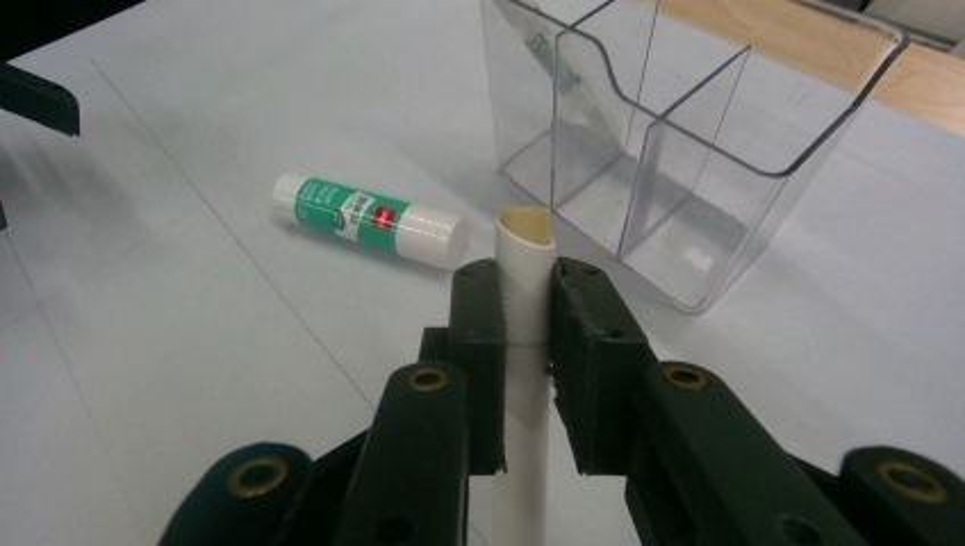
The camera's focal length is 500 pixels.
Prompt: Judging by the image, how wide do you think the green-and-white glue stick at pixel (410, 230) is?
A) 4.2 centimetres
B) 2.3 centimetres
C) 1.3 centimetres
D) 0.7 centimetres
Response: B

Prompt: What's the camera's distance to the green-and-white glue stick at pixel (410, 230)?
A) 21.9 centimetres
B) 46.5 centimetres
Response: A

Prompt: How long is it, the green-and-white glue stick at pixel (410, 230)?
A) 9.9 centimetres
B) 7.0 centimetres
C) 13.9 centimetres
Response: A

